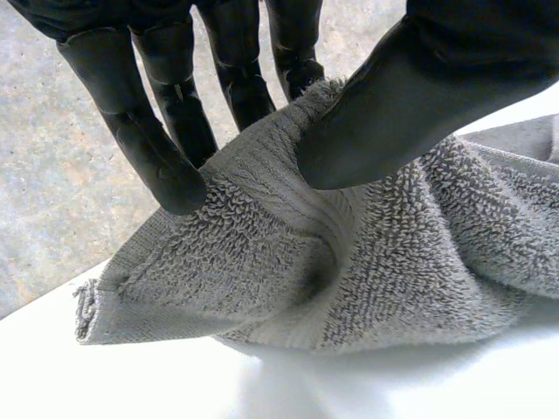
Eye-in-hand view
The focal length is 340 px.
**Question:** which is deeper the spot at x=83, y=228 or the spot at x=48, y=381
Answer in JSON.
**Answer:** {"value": "spot at x=83, y=228"}

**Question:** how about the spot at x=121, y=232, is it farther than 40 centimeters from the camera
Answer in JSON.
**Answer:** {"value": true}

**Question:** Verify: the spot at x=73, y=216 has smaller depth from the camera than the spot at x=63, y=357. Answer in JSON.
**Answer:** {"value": false}

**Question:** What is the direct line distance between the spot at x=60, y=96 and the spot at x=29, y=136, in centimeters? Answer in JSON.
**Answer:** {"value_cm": 7.8}

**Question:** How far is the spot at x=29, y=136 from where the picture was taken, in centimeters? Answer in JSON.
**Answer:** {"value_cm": 51.9}

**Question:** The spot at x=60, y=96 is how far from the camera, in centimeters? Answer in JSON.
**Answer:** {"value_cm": 52.6}

